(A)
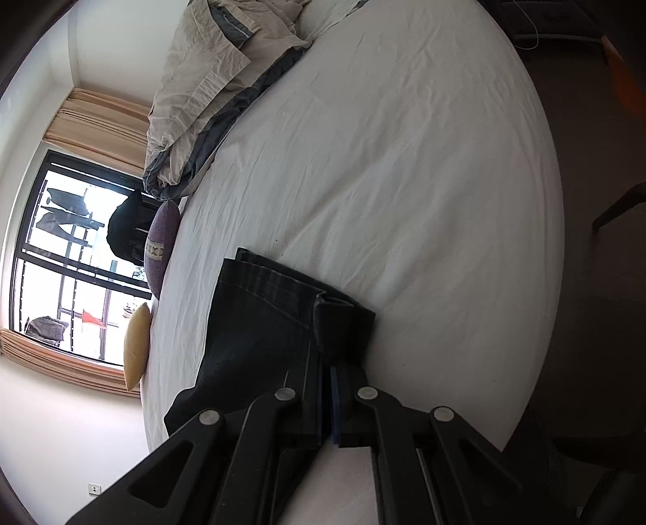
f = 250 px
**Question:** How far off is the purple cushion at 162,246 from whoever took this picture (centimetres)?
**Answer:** 99.3

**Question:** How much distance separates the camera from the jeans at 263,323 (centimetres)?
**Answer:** 19.1

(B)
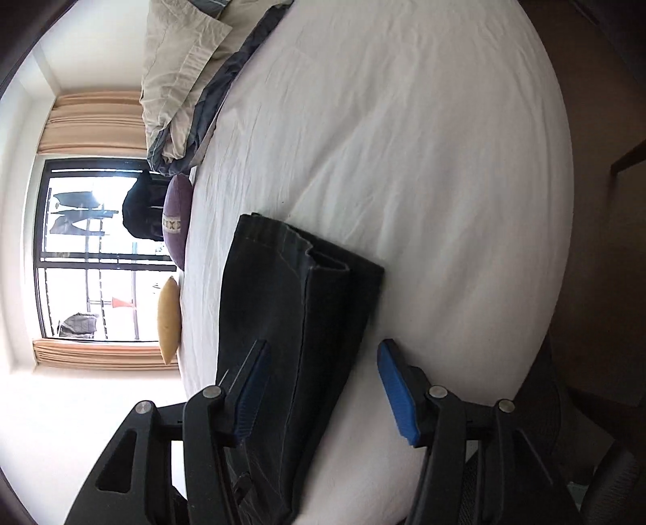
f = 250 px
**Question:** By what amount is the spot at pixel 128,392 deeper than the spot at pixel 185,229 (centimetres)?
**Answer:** 53.0

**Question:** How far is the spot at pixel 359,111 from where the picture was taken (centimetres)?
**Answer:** 13.6

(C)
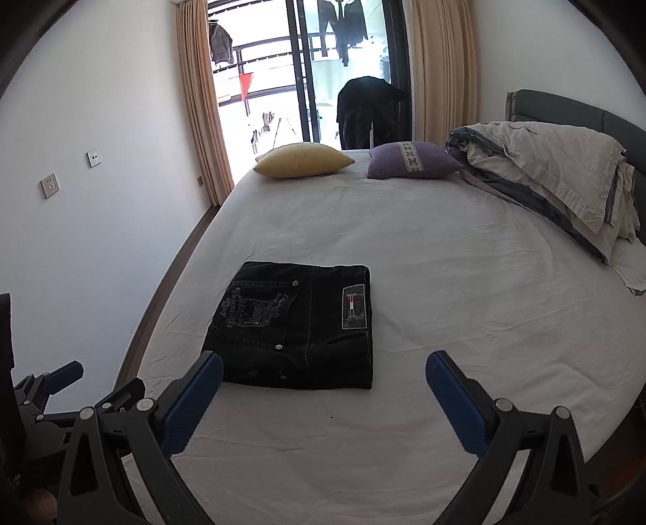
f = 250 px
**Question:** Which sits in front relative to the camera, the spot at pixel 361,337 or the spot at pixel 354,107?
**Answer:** spot at pixel 361,337

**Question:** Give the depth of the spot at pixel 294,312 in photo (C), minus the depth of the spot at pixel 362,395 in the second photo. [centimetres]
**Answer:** 29.0

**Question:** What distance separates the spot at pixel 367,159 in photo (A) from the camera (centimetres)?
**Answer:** 16.2

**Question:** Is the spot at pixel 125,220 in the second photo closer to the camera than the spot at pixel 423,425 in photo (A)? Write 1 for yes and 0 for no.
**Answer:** 0

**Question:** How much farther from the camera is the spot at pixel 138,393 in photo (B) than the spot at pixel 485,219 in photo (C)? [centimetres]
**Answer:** 91.4

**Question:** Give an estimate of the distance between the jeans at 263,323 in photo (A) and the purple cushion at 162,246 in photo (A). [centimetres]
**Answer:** 108.8

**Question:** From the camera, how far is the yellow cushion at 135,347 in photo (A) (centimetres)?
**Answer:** 95.4

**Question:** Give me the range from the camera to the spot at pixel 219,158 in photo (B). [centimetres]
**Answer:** 51.9

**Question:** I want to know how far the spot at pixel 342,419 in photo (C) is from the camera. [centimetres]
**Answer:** 29.1

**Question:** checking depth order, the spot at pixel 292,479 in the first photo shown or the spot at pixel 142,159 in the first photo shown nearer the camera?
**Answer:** spot at pixel 292,479 in the first photo shown

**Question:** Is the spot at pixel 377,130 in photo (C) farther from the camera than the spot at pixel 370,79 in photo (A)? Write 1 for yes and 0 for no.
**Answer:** 1

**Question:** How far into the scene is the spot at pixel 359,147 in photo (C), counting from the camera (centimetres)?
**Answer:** 206.6

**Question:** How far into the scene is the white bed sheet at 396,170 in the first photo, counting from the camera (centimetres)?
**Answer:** 14.2

